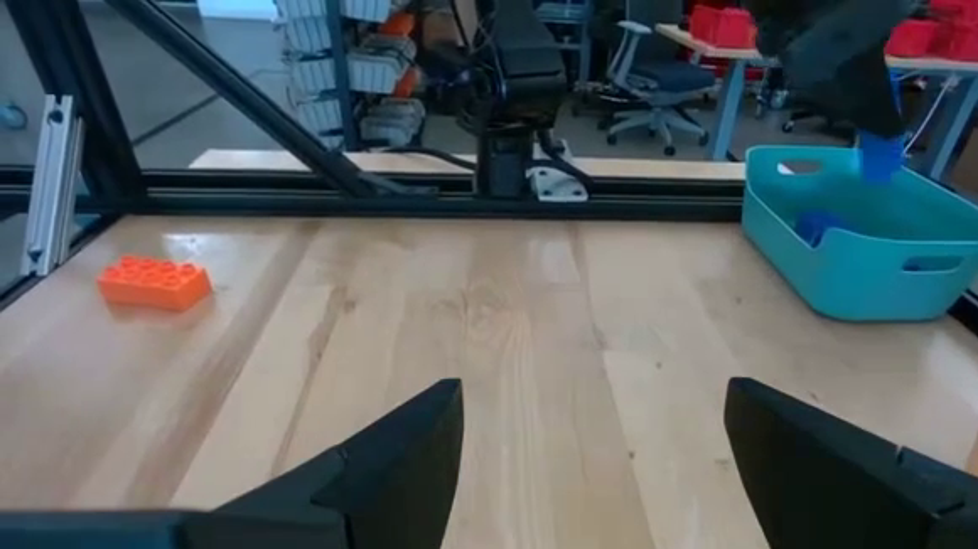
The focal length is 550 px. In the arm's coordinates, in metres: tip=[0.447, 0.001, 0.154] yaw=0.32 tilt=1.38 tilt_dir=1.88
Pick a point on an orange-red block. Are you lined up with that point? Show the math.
Orange-red block: pixel (152, 283)
Where the gripper would land if lowered straight down: below the image
Offset right in the image ≈ -0.277 m
Offset up in the image ≈ 0.245 m
Image right, in the arm's axes = (cos(yaw), sin(yaw)) = (cos(0.32), sin(0.32)) = (0.949, 0.315)
Image up, in the arm's axes = (-sin(yaw), cos(yaw)) = (-0.315, 0.949)
Move = offset right × image right + offset up × image up = -0.277 × (0.949, 0.315) + 0.245 × (-0.315, 0.949) = (-0.340, 0.145) m
Target = tip + move = (0.447, 0.001) + (-0.340, 0.145) = (0.107, 0.146) m
Length of the move = √((-0.340)² + 0.145²) = 0.370 m
Lined up (within 0.02 m)? 0.370 ≥ 0.02, so no
